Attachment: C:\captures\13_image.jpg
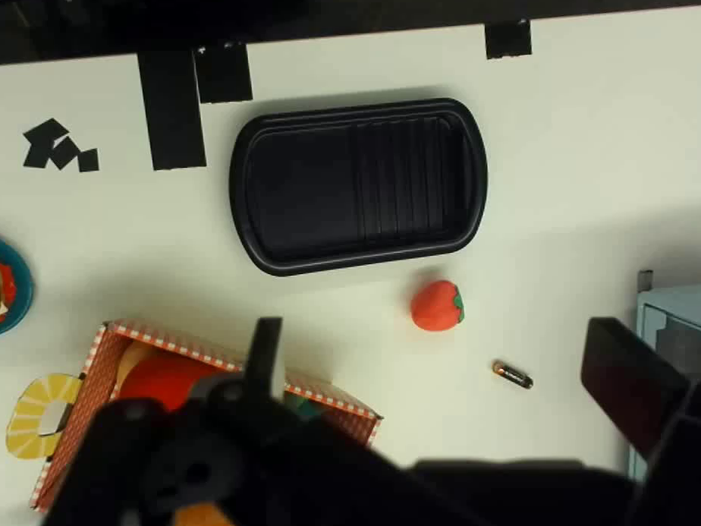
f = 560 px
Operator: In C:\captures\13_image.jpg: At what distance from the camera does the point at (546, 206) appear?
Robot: Close to 61.3 centimeters.
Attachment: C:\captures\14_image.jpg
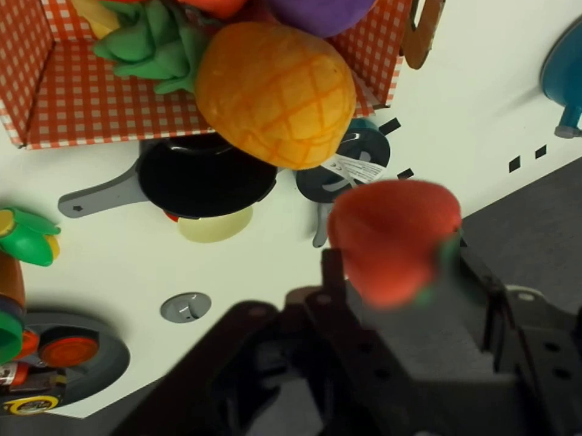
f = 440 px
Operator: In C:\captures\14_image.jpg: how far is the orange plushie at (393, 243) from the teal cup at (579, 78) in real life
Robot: Around 46.0 centimeters.
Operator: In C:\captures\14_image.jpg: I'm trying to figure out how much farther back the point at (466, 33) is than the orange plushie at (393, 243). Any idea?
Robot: 28.6 centimeters farther.
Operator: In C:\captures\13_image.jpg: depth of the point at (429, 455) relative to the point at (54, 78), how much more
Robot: 16.3 centimeters behind.
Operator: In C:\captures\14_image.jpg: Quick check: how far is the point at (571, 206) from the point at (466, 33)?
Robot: About 74.5 centimeters, straight-line.
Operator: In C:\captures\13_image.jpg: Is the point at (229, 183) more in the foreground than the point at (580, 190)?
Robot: yep
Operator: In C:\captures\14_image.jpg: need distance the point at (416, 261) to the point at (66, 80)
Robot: approx 30.2 centimeters
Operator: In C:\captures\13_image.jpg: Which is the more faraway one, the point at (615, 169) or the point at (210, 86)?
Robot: the point at (615, 169)
